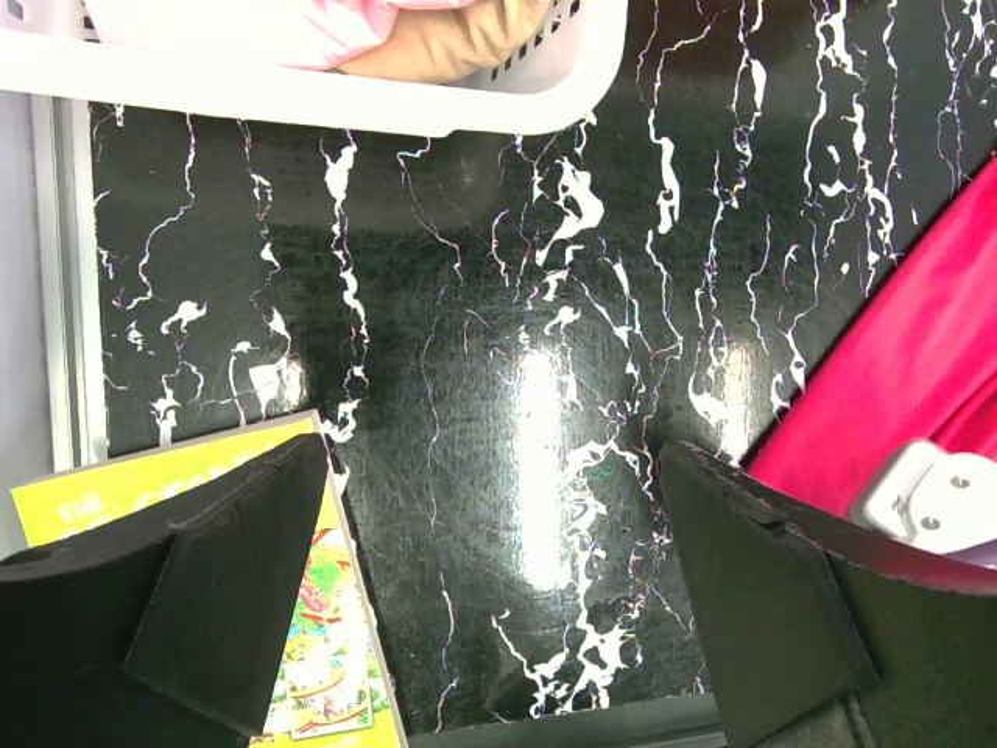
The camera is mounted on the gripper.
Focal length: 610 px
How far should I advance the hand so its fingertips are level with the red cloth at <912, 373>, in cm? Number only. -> 15.7
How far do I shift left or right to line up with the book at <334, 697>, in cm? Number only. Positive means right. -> -7.8
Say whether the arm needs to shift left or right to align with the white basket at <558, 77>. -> right
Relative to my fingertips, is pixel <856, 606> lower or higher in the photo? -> lower
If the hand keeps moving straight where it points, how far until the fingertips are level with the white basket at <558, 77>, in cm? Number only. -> 14.9
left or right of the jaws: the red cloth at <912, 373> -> right
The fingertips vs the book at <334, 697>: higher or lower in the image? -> higher
